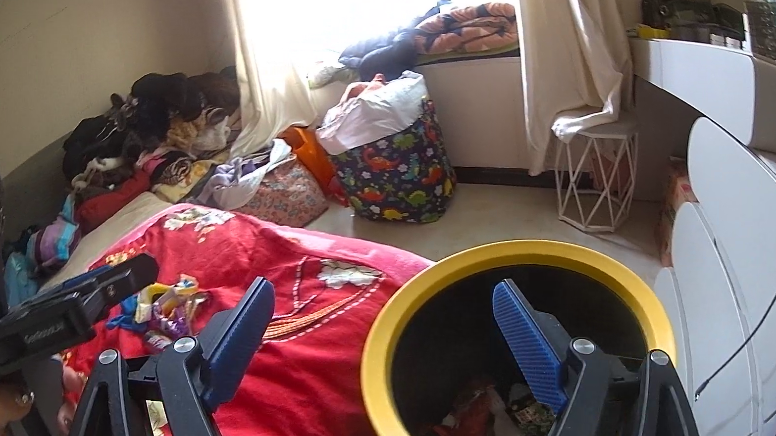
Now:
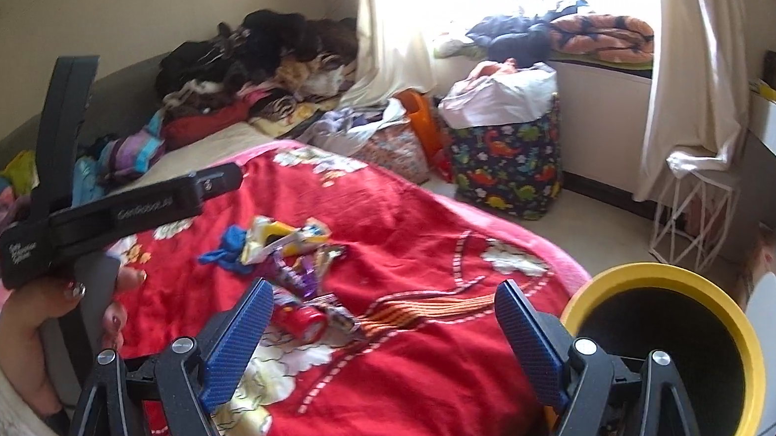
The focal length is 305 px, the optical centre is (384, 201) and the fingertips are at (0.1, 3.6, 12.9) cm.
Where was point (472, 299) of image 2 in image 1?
[305, 316]
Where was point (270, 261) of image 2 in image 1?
[153, 316]
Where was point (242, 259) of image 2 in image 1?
[136, 319]
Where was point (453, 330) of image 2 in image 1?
[284, 347]
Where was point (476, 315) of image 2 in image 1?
[306, 330]
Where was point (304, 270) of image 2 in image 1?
[177, 319]
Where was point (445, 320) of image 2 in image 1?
[280, 339]
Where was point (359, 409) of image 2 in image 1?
[221, 420]
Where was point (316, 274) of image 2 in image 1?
[186, 320]
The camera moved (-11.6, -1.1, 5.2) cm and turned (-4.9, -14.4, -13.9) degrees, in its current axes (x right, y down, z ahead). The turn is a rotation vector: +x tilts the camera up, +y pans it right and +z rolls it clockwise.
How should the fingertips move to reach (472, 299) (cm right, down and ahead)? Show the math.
Same point in image 1: (305, 316)
Lens distortion: too large to triangulate
Estimated depth ~ 27.6 cm
Right of the camera ~ 8.6 cm
Down from the camera ~ 9.5 cm
From the fingertips = (right, down, depth) - fingertips = (8.6, 9.5, 27.6) - (0.1, 3.6, 12.9) = (8.5, 5.9, 14.7) cm
If I closed now, would that point be between the fingertips? no
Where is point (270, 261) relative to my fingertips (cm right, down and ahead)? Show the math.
Same point in image 1: (153, 316)
Lens distortion: too large to triangulate
Estimated depth ~ 31.4 cm
Right of the camera ~ -12.6 cm
Down from the camera ~ 6.5 cm
From the fingertips = (right, down, depth) - fingertips = (-12.6, 6.5, 31.4) - (0.1, 3.6, 12.9) = (-12.7, 2.9, 18.5) cm
If I closed now, would that point be between the fingertips? no
